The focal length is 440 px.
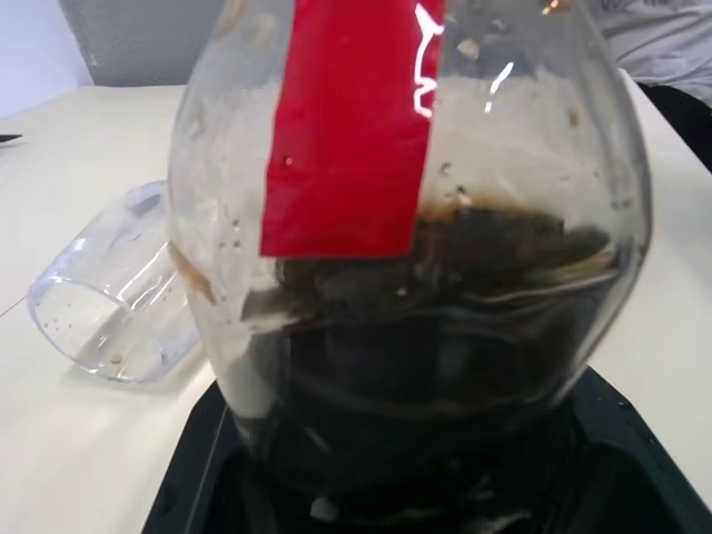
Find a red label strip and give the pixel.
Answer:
[350,121]

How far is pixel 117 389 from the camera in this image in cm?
20.6

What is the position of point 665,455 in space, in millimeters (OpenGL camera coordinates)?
(46, -28, -65)

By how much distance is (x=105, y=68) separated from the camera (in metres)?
0.81

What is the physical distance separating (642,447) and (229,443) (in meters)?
0.06

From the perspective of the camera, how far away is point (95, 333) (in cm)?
21.9

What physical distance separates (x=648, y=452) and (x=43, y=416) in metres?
0.23

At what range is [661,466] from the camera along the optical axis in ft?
0.20

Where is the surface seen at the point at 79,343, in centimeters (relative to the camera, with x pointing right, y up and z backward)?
(-13.6, -3.6, -20.9)

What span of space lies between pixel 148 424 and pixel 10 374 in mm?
93

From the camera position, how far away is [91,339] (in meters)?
0.21

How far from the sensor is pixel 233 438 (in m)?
0.06

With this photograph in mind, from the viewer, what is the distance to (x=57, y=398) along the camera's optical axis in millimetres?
204

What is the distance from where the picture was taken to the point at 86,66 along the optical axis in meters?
0.80
